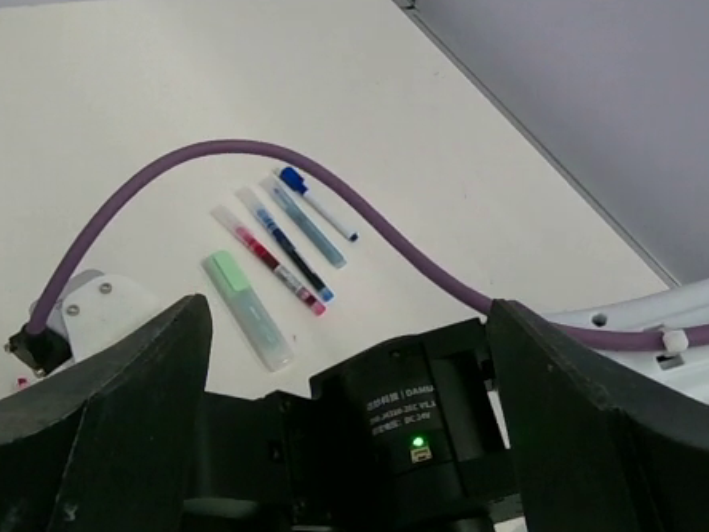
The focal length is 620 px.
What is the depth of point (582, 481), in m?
0.09
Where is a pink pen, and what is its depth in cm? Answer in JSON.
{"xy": [222, 214], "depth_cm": 58.7}
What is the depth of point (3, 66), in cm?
59.8
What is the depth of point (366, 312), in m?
0.58
